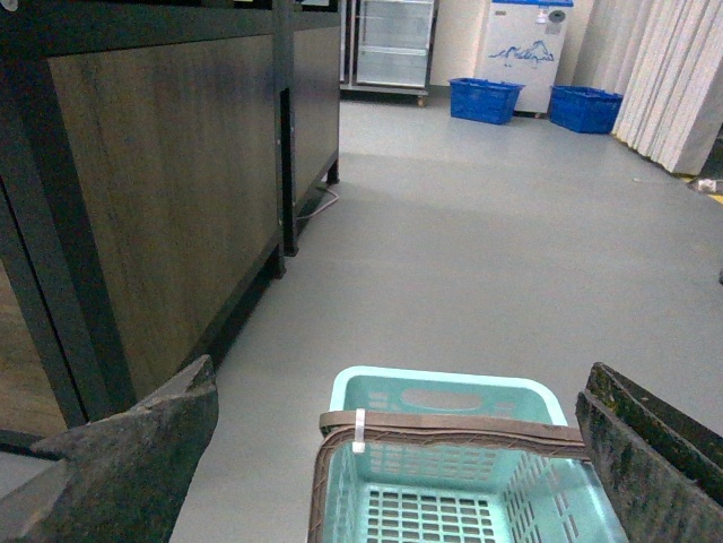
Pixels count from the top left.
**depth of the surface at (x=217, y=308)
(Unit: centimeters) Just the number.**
78.6

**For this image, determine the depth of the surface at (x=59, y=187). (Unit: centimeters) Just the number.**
39.8

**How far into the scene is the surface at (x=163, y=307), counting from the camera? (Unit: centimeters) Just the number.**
59.5

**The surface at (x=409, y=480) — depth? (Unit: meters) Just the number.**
0.650

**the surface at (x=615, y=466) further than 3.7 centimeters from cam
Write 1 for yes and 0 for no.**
1

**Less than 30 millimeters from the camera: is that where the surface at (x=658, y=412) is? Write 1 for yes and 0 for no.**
0

